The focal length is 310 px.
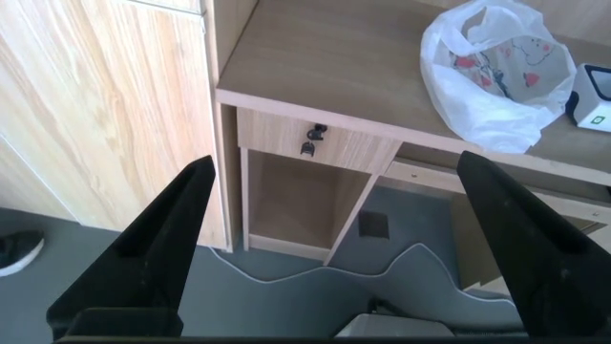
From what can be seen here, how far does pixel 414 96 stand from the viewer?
563 mm

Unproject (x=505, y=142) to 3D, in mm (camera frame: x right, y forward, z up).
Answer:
(318, 486, 62)

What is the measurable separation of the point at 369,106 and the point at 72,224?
3.478ft

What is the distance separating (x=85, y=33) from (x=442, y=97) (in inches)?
21.64

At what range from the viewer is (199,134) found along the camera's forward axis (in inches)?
22.85

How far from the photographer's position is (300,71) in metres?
0.552

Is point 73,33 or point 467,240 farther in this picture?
point 467,240

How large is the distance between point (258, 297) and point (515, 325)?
2.913 ft

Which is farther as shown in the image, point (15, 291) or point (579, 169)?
point (15, 291)

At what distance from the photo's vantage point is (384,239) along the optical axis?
1175mm

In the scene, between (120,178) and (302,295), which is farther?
(302,295)

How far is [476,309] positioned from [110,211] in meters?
1.211

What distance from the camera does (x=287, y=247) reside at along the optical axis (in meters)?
1.037

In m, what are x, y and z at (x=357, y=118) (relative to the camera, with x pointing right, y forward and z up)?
(0.089, 0.507, 0.104)

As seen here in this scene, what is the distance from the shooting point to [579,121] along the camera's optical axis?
1.923ft

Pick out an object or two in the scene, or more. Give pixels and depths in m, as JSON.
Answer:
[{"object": "bag", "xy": [495, 72], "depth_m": 0.640}]

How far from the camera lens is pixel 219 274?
3.365ft

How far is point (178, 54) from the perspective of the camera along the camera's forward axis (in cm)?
45.4
